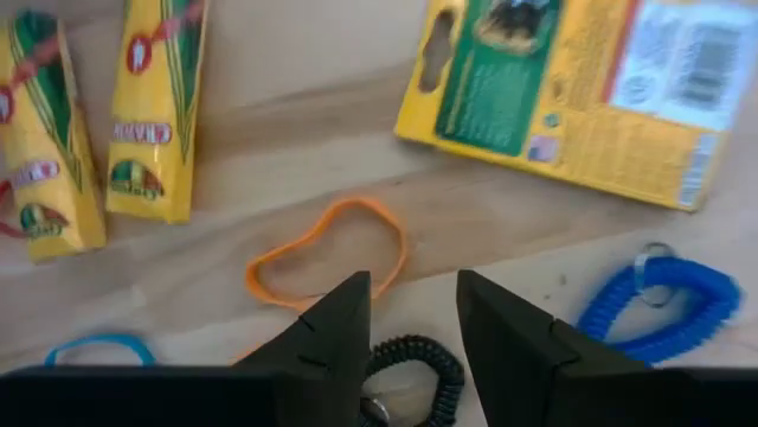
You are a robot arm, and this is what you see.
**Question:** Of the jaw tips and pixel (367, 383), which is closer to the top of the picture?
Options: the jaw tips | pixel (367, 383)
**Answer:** the jaw tips

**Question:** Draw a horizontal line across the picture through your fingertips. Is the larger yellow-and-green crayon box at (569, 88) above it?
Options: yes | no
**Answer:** yes

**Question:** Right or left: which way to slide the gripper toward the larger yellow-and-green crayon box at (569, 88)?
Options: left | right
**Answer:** right

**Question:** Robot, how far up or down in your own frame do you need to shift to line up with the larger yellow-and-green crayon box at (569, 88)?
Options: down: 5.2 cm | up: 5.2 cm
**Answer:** up: 5.2 cm

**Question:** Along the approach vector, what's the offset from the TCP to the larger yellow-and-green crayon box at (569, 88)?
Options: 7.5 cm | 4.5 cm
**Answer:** 4.5 cm

